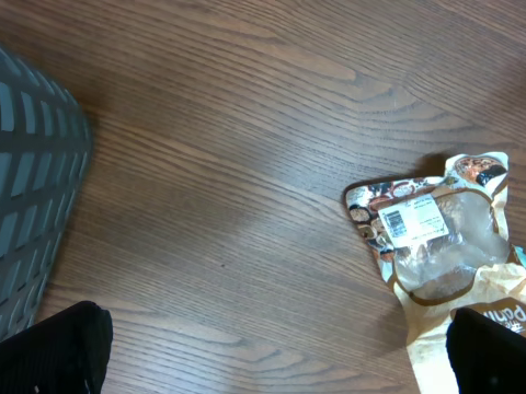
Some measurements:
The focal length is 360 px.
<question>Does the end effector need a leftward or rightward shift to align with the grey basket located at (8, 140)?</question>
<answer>Left</answer>
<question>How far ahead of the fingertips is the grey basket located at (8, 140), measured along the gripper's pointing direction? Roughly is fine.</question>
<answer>Around 9 cm</answer>
